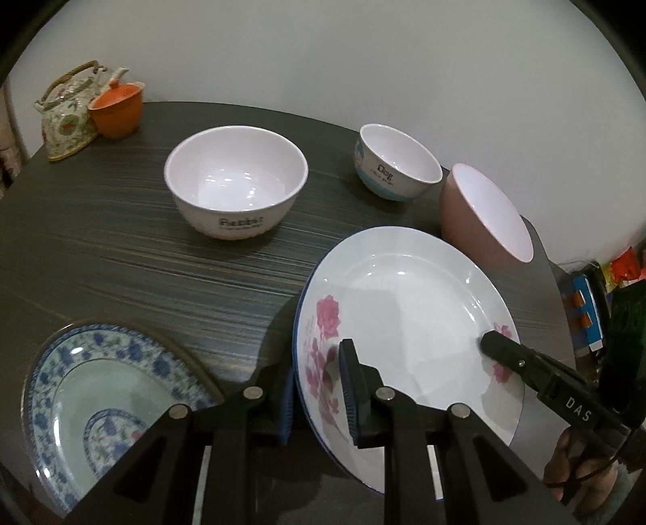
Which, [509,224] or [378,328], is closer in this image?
[378,328]

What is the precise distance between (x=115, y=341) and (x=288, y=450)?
5.49 inches

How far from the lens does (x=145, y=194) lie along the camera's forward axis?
7.69 inches

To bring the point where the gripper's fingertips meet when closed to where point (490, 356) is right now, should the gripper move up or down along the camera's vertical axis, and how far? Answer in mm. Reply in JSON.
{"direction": "down", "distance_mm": 22}

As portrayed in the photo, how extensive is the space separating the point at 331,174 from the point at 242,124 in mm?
152

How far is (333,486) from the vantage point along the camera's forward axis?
13.2 centimetres

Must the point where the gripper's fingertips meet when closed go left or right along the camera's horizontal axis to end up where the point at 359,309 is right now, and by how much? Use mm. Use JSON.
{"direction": "right", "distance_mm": 23}

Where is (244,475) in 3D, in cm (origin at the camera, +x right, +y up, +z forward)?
(-1.8, -4.7, 4.3)

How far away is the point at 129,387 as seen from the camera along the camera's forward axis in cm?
11.6

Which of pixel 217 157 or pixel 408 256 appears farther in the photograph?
pixel 217 157

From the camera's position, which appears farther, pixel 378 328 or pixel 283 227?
pixel 283 227

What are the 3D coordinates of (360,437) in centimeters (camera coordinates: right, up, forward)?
(1.2, -4.7, 6.2)

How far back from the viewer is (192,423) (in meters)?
0.062

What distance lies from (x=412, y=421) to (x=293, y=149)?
203mm

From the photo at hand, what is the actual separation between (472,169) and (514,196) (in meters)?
0.309

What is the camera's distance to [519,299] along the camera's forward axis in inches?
11.41

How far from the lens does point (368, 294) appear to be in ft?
0.486

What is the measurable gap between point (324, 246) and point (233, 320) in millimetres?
104

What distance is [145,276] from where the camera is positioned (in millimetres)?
163

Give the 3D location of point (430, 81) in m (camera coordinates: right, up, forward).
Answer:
(0.166, 0.296, 0.260)

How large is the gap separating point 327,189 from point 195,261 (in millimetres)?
159

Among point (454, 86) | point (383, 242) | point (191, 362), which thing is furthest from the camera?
point (454, 86)

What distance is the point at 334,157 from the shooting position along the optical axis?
0.297 m

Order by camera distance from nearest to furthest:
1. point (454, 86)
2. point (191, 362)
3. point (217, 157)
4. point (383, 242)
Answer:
point (191, 362), point (383, 242), point (217, 157), point (454, 86)

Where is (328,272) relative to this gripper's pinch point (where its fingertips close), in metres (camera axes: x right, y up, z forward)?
(0.005, 0.037, 0.001)

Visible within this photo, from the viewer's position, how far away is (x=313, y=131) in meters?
0.319

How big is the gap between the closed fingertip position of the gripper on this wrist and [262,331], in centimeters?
6.0
